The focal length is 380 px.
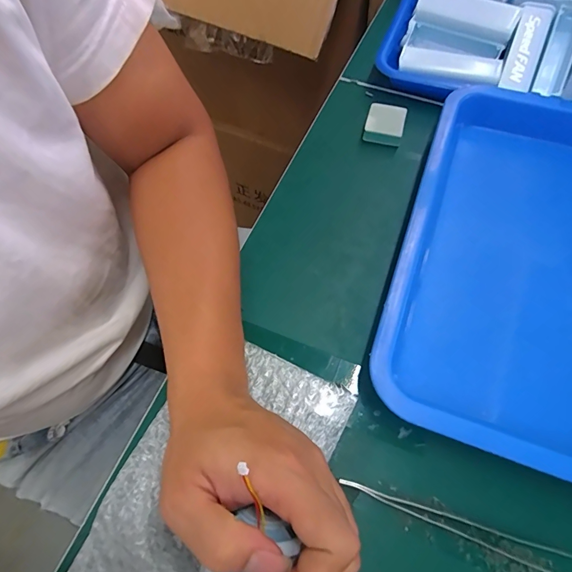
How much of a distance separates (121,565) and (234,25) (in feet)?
1.922

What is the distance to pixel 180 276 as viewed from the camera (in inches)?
10.33

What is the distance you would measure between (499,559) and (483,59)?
43.9 cm

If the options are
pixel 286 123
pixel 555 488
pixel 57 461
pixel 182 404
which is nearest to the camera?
pixel 182 404

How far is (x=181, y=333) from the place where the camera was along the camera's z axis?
24.2cm

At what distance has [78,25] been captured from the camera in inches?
7.95

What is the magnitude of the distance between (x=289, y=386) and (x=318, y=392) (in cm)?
2.2

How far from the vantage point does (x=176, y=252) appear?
267 millimetres

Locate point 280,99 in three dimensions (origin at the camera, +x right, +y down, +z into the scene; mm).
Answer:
(-12, -367, 753)

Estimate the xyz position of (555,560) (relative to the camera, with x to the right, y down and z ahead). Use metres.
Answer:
(0.162, 0.165, 0.224)

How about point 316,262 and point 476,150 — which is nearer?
point 316,262

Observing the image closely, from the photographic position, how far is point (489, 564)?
227 millimetres

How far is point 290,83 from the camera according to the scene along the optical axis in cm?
72.1

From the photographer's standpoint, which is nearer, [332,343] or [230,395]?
[230,395]

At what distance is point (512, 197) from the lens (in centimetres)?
42.4

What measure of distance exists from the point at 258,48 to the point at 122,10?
35.0 centimetres

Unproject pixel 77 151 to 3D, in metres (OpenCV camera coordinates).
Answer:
(-0.131, -0.084, 0.239)

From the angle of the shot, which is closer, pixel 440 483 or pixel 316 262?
pixel 440 483

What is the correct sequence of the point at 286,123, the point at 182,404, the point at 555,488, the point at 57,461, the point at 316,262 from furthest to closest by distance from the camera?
the point at 286,123
the point at 57,461
the point at 316,262
the point at 555,488
the point at 182,404

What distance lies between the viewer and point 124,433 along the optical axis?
0.399 m

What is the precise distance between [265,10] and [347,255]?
373mm

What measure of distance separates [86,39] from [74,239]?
128 millimetres

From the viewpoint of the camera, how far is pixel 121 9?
214mm
